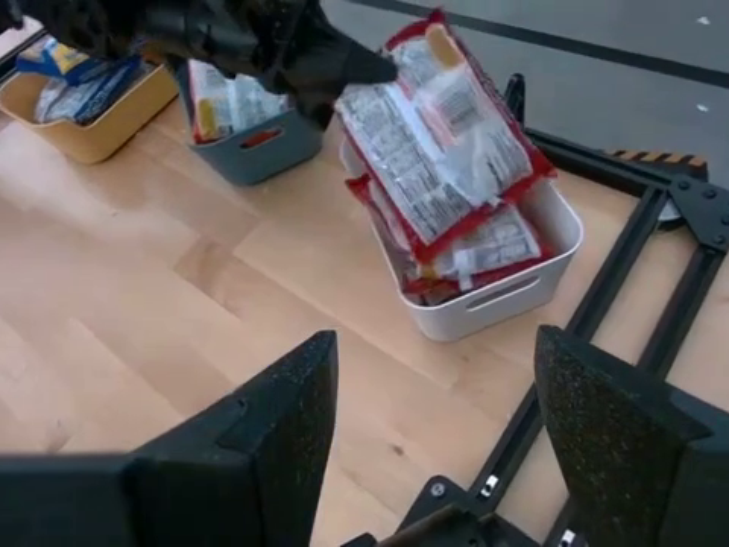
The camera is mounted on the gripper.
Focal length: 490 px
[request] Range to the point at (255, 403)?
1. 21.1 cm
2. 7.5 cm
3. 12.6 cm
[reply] 2
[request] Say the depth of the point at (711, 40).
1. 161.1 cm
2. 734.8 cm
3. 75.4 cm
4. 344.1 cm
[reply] 1
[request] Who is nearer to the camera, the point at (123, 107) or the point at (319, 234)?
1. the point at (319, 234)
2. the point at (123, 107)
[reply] 1
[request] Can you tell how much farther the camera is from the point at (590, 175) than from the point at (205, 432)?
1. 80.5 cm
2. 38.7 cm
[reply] 2
